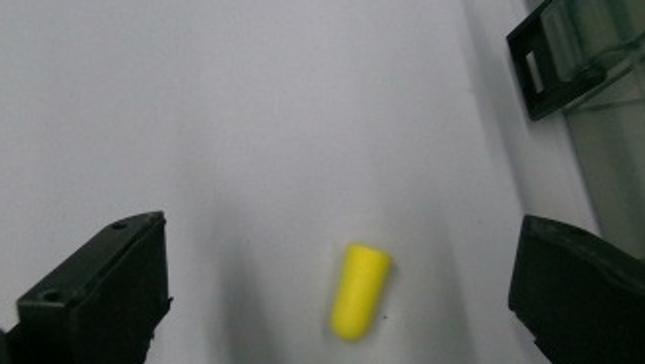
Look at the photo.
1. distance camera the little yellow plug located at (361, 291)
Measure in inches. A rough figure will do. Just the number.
4
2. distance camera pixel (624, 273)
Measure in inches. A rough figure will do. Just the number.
3
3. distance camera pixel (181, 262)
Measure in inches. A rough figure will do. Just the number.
5
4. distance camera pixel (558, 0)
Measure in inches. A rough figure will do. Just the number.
4
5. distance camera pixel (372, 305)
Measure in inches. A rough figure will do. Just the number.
4
